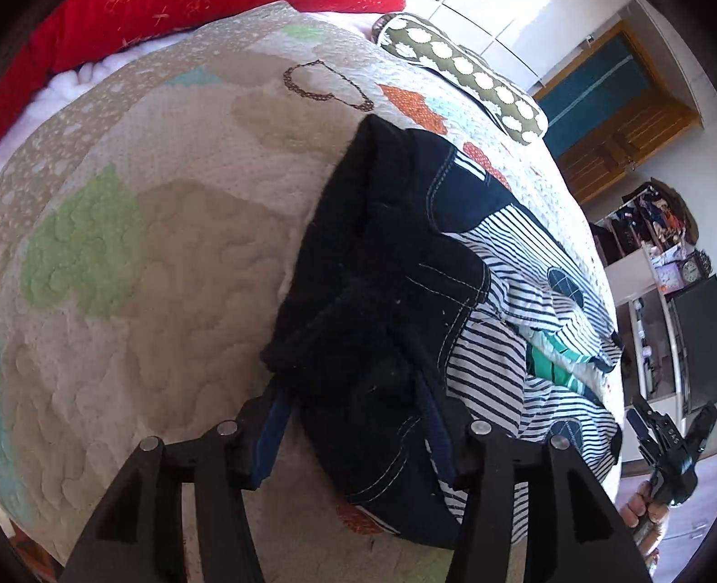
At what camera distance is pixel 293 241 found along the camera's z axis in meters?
0.14

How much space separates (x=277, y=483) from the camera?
9.6 cm

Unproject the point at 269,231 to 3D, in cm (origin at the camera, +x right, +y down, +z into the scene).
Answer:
(-4.6, -3.2, 13.9)

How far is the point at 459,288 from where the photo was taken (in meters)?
0.15

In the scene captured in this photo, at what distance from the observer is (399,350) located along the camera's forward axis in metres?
0.12

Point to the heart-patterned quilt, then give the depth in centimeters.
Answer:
(130, 266), 9.9 centimeters

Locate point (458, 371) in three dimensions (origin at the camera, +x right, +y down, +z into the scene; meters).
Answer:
(0.055, 0.043, 0.141)

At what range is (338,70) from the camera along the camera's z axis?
0.26 metres

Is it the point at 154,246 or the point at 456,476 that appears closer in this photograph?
the point at 456,476

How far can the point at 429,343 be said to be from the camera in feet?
0.45

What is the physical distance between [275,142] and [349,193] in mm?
68

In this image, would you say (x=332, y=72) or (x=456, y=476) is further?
(x=332, y=72)

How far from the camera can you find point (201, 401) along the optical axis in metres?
0.10

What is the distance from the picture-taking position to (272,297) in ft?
0.42

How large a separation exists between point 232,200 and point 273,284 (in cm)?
5.4

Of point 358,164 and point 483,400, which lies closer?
point 483,400

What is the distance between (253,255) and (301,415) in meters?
0.08

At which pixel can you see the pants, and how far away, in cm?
[394, 285], 14.0 cm

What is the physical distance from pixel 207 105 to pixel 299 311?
17.2 centimetres
